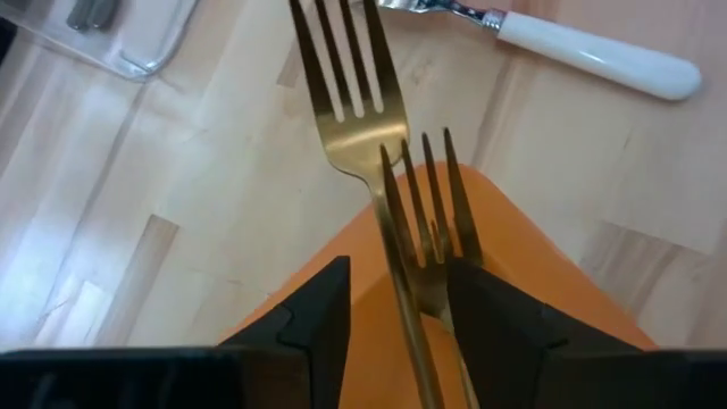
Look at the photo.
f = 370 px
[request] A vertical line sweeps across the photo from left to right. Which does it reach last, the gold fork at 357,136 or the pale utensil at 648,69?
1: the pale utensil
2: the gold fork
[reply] 1: the pale utensil
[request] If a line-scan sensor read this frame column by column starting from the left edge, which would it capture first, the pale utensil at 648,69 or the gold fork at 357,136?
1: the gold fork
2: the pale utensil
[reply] 1: the gold fork
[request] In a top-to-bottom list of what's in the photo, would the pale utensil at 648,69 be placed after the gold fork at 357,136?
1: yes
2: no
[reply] 2: no
